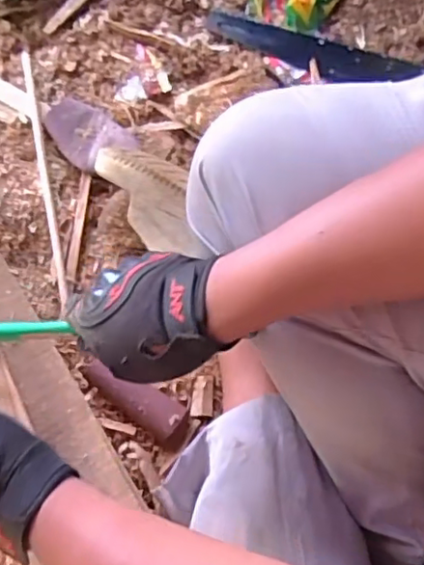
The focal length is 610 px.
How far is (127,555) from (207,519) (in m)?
0.208

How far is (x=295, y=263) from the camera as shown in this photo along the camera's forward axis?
37.1 cm

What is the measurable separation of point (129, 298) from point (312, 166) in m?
0.156

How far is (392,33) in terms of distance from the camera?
72.3 centimetres

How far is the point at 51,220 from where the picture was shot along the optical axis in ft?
2.048

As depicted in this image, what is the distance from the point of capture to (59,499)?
0.352 metres

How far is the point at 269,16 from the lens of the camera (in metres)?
0.713

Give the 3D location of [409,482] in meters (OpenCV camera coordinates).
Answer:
(0.157, 0.162, 0.501)

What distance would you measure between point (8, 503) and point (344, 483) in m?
0.284

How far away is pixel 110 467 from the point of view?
55.0cm

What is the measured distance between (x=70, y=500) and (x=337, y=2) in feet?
2.081

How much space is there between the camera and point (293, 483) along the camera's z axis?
0.501 m

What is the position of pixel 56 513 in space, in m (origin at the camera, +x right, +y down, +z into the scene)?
(-0.092, 0.136, 0.345)

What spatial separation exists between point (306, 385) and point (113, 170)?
10.26 inches

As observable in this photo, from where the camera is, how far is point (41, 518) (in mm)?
344

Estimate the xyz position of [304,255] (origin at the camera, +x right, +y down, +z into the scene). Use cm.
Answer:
(5.4, -1.6, 37.0)

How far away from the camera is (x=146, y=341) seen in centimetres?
40.6
